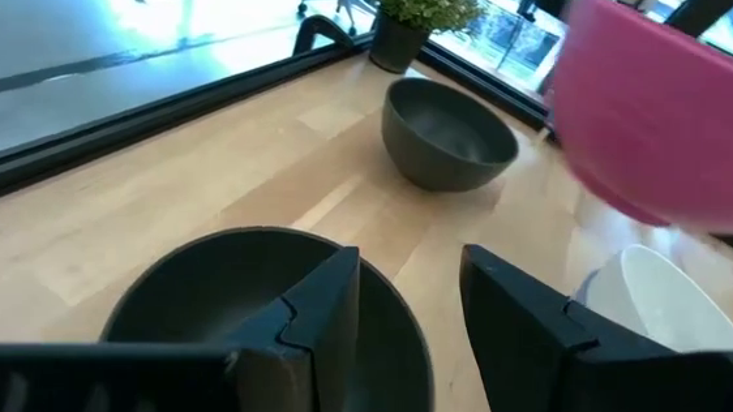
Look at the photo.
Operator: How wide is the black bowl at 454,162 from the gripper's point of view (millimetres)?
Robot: Around 127 mm, I'd say.
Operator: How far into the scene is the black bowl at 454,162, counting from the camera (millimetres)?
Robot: Approximately 392 mm.
